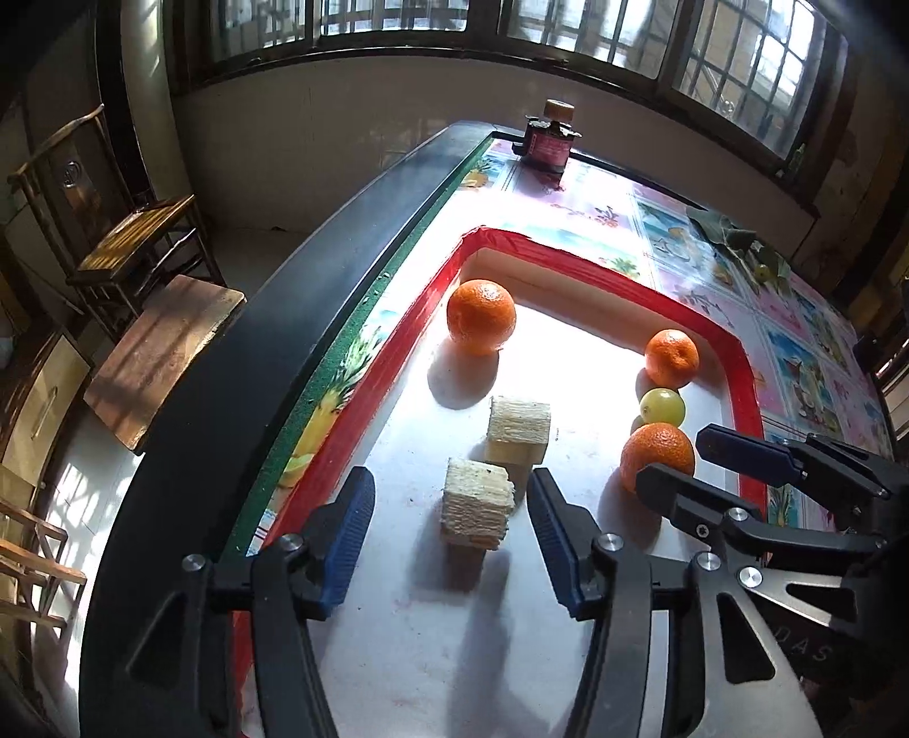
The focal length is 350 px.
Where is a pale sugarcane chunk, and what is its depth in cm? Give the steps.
Location: (475, 504)
Edge pixels: (442, 499), (512, 510)
Size in pixels = √((512 - 442)² + (510 - 499)²) = 71 px
Real size ≈ 2.4 cm
Distance from the camera = focal length · real size / size in pixels = 350 · 2.4 / 71 = 11.8 cm
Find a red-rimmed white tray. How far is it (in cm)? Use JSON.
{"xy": [743, 364], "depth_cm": 17.3}
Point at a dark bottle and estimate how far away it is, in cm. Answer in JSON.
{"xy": [547, 138], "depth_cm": 31.9}
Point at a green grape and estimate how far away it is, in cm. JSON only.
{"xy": [663, 406], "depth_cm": 15.2}
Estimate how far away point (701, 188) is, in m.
0.836
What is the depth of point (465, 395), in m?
0.168
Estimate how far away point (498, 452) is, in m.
0.136
